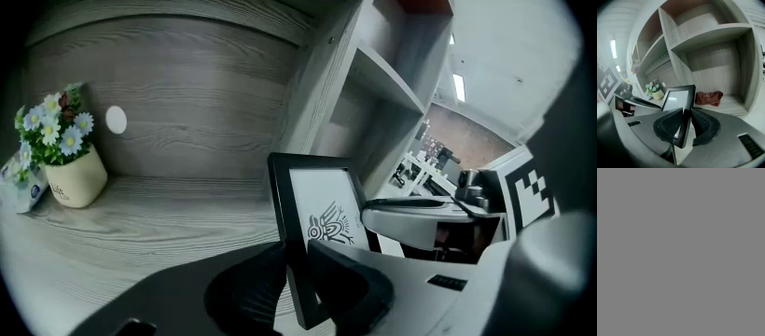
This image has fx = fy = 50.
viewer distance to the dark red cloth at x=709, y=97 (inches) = 8.6
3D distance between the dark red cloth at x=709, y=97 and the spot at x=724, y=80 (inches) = 4.5
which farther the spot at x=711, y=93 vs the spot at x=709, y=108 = spot at x=711, y=93
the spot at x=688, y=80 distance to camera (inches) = 8.5
